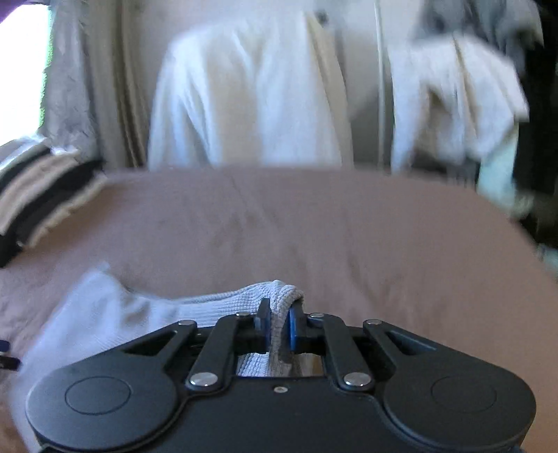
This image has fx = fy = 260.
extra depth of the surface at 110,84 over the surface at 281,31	0.267 m
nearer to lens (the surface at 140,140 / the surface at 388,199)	The surface at 388,199
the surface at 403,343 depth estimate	0.075 m
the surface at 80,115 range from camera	0.907 m
